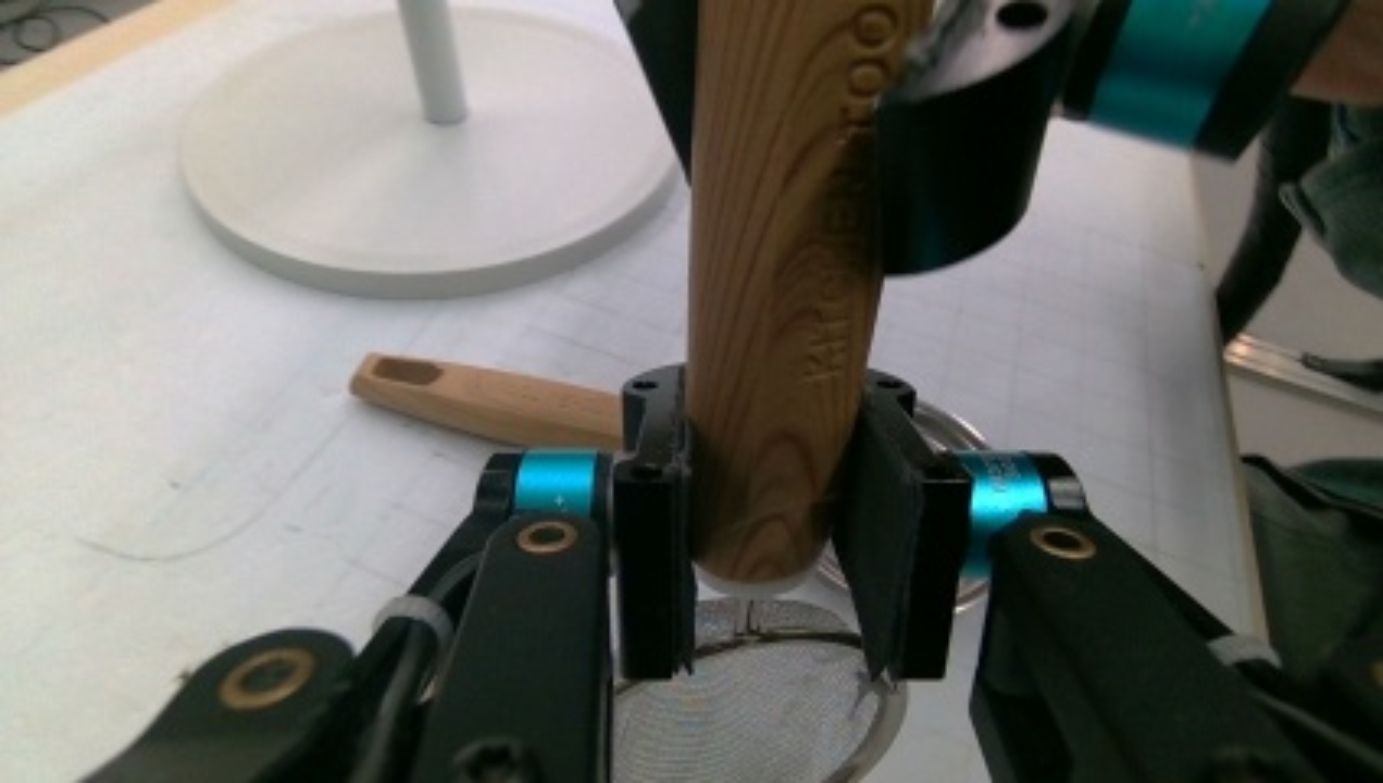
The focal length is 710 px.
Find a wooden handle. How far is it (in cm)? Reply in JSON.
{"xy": [516, 409], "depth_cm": 20.8}
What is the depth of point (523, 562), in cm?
6.3
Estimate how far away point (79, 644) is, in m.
0.175
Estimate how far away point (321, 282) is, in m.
0.251
